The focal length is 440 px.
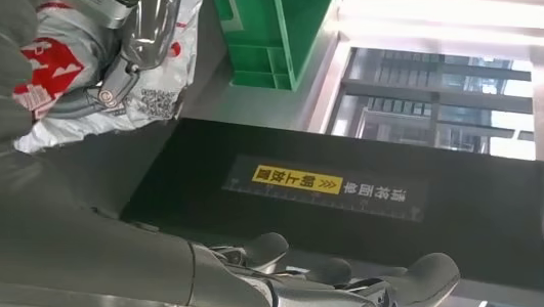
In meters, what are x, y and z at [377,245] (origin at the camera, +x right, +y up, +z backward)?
(0.095, -0.082, -0.386)

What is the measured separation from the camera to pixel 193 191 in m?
0.469

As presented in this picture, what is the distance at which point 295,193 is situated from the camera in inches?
17.26

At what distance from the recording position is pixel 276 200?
43.9 cm

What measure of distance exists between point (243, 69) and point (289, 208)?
28.7cm

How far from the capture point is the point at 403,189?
412 millimetres

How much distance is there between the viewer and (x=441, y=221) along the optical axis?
0.383 meters

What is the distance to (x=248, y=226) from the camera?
0.430 m

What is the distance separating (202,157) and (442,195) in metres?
0.255

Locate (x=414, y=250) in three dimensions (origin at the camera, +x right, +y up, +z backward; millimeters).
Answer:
(126, -85, -374)

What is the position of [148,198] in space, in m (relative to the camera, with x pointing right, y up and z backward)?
(-0.125, -0.046, -0.477)

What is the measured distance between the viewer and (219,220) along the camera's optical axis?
17.38 inches

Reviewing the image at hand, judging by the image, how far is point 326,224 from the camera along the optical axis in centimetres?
41.0

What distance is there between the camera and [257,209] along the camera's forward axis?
0.438 metres
